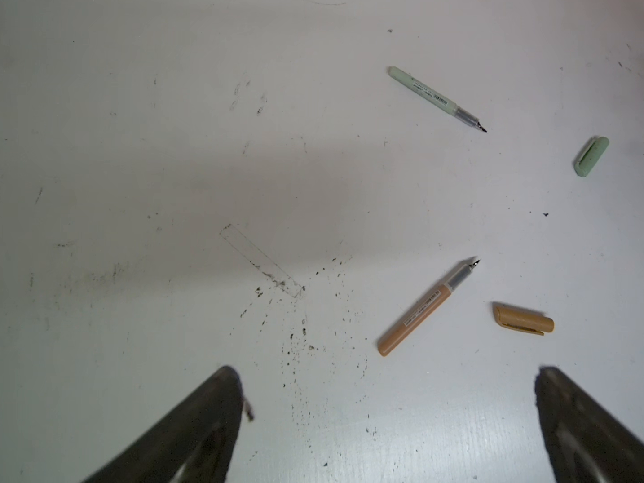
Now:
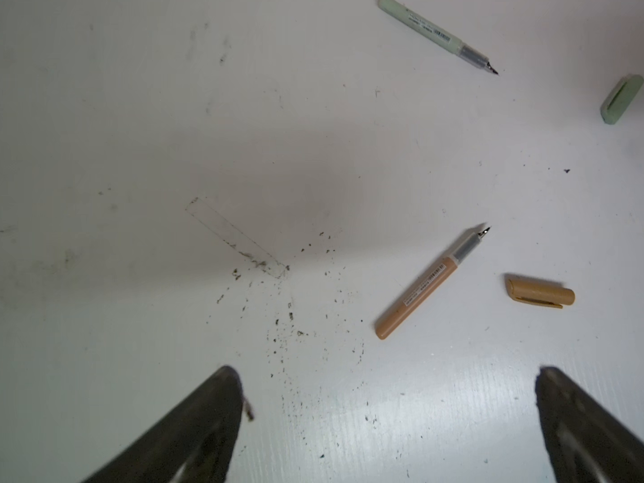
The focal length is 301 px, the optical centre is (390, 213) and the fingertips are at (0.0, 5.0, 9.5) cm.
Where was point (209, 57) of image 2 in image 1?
[248, 109]
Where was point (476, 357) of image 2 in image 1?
[467, 377]
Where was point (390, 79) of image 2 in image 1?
[396, 132]
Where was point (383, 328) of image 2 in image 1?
[385, 346]
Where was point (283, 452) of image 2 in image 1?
[290, 459]
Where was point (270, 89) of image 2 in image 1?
[297, 136]
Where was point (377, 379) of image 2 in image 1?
[378, 394]
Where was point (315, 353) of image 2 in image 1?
[323, 366]
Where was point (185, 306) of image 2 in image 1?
[212, 318]
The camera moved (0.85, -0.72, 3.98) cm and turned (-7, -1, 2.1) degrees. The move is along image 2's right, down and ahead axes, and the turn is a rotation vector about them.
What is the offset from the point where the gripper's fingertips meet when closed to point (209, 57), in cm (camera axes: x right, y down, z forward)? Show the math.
In image 1: (248, 109)
Lens distortion: small
Without the rotation = (248, 109) rotated by (7, 1, -2.1) degrees = (243, 72)
Parallax in x = 243 − 209 = 34 px
Pixels from centre = 243 − 390 = -147 px
Depth = (focal length × move right − pixels from centre × move ahead) / parallax = (301 × 0.85 − (-147) × 3.98) / 34 = (255.85 − (-585.06)) / 34 = 840.91 / 34 = 24.7 cm
Right of the camera ≈ -14.9 cm
Down from the camera ≈ -12.0 cm
Offset = (right, down, depth) − fingertips = (-14.9, -12.0, 24.7) − (0.0, 5.0, 9.5) = (-14.9, -17.0, 15.2) cm
Between the fingers? no
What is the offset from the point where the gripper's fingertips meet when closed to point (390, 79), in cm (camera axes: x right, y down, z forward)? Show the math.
In image 1: (396, 132)
Lens distortion: small, but non-square pixels can throw off triangulation
Depth ≈ 26.2 cm
Right of the camera ≈ 0.0 cm
Down from the camera ≈ -10.9 cm
Offset = (right, down, depth) − fingertips = (0.0, -10.9, 26.2) − (0.0, 5.0, 9.5) = (0.0, -15.9, 16.7) cm
Between the fingers? no
